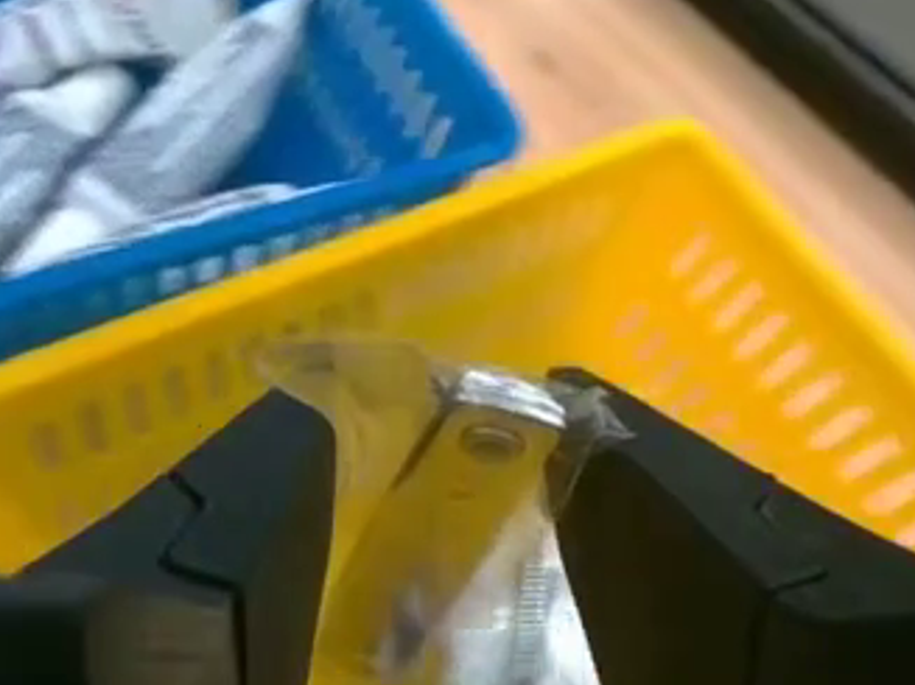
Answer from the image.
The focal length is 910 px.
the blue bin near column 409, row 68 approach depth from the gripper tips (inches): 4.0
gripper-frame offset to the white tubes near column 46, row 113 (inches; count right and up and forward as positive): -3.2, 0.5, 3.9
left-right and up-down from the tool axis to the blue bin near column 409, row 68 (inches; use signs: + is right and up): -0.1, 0.9
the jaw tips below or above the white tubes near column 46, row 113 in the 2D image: below
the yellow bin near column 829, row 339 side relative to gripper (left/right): right
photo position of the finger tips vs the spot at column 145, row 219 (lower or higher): lower
